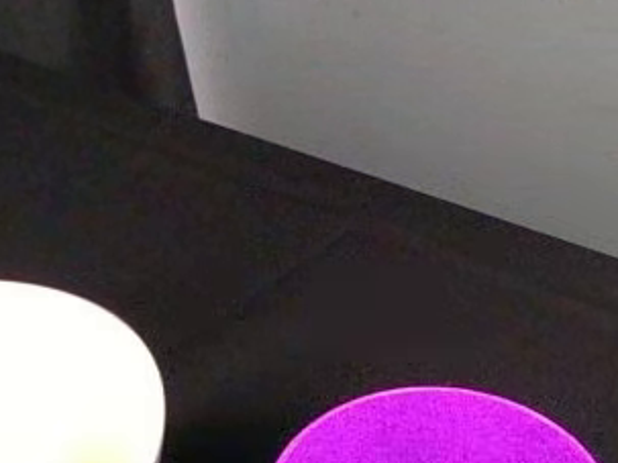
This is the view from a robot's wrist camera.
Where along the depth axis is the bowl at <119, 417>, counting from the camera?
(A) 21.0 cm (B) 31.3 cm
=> (A) 21.0 cm
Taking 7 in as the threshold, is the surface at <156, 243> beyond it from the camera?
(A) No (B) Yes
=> (B) Yes
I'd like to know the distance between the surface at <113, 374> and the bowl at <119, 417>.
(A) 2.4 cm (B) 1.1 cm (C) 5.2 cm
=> (B) 1.1 cm
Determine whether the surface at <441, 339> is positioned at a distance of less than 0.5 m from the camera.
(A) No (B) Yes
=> (B) Yes
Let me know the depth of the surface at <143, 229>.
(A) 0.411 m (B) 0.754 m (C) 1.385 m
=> (A) 0.411 m
